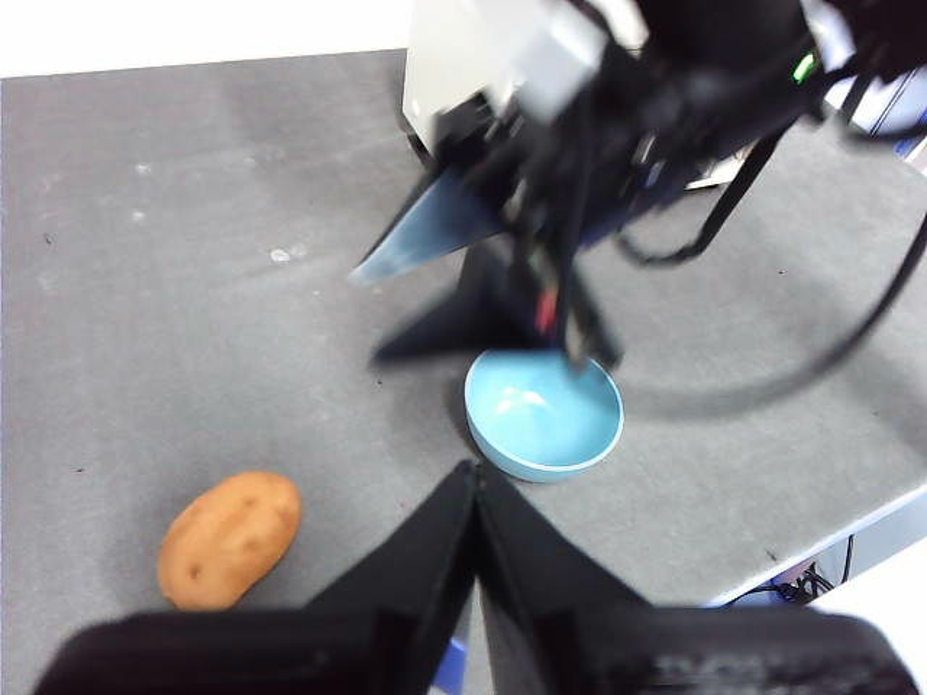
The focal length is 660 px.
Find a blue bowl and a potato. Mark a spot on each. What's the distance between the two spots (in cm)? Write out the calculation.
Blue bowl: at (542, 413), depth ≈ 53.7 cm
Potato: at (229, 539), depth ≈ 38.4 cm
Gap in the image plane ≈ 20.6 cm
Depth gap = 53.7 - 38.4 = 15.3 cm
Distance = sqrt(gap in the image plane^2 + depth gap^2) = sqrt(20.6^2 + 15.3^2) = 25.7 cm
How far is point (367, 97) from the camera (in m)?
0.811
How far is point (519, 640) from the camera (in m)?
0.080
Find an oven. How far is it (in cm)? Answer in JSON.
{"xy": [448, 65], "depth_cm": 62.3}
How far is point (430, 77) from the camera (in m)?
0.665
